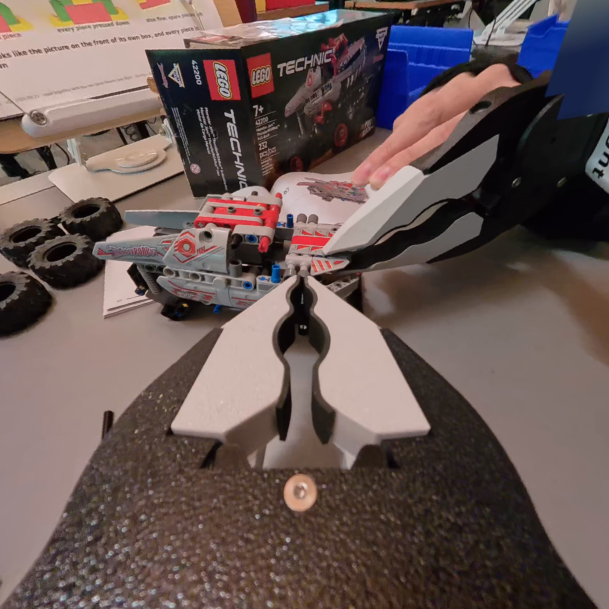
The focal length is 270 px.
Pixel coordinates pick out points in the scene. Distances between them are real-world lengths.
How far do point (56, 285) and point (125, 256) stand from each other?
141 millimetres

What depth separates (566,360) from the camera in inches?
7.52

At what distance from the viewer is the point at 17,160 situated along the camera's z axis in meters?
1.550

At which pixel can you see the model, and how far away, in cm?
[224, 258], 15.5 cm

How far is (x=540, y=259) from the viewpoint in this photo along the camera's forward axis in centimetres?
25.7

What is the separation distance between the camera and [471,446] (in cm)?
6.1

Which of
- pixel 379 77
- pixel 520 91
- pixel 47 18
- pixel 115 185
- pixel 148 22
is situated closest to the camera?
pixel 520 91

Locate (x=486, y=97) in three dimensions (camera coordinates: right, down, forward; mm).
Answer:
(88, -100, 133)

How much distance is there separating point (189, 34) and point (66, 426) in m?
0.417

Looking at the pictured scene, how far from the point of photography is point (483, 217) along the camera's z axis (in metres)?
0.173

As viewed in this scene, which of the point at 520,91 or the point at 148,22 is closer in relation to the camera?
the point at 520,91

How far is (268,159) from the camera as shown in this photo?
32.4 centimetres

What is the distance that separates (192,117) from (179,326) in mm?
223

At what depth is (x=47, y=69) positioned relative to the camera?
25.3cm

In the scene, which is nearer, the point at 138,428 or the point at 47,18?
the point at 138,428

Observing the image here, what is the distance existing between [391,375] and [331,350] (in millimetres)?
20

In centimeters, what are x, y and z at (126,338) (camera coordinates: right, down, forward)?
(-14.4, 2.7, 21.6)

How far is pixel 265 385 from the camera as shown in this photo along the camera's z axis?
75 millimetres
